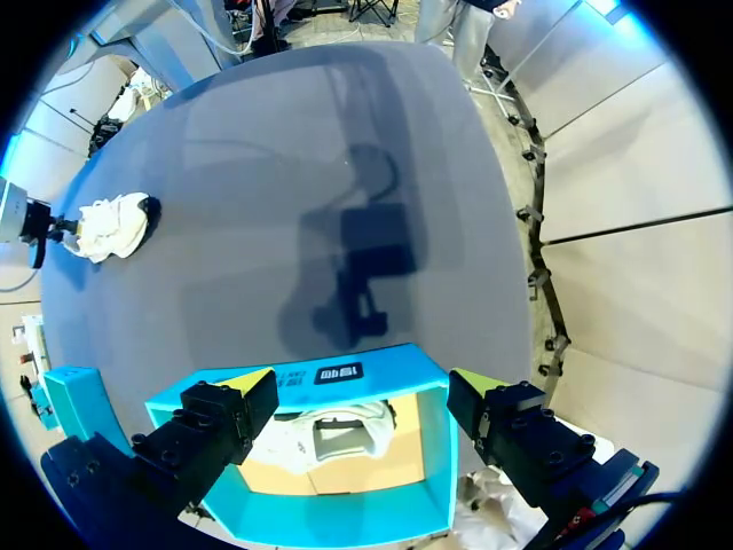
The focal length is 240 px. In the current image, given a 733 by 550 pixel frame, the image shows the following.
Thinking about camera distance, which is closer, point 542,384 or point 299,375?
point 299,375

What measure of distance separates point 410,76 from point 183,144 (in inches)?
18.76

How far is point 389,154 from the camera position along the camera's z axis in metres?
0.350

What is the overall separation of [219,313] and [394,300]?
0.890 feet

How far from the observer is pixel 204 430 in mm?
49

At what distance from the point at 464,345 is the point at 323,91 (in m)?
0.512

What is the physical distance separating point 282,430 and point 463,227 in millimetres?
382

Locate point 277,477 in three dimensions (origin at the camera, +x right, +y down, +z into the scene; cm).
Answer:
(-16.3, 36.9, 32.1)

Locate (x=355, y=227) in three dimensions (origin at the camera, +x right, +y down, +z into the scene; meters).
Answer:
(-0.013, -0.077, 0.345)

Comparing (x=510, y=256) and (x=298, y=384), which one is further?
(x=510, y=256)

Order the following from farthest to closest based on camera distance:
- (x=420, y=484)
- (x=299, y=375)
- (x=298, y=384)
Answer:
(x=420, y=484), (x=299, y=375), (x=298, y=384)

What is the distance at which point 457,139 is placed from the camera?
1.183 ft

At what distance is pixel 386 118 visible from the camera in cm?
35.1

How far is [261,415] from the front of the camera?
8.4 centimetres

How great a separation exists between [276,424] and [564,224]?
4.514 ft

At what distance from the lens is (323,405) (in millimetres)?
199

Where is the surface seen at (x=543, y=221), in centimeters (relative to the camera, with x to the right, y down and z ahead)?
(100.7, -33.2, 106.3)

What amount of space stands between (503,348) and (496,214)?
0.763 ft

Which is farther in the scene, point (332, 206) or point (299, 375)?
point (332, 206)

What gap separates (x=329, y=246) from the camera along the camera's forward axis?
0.342 meters

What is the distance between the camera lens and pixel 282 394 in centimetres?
22.5

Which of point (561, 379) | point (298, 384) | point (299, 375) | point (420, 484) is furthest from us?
point (561, 379)

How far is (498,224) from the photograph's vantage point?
1.191ft
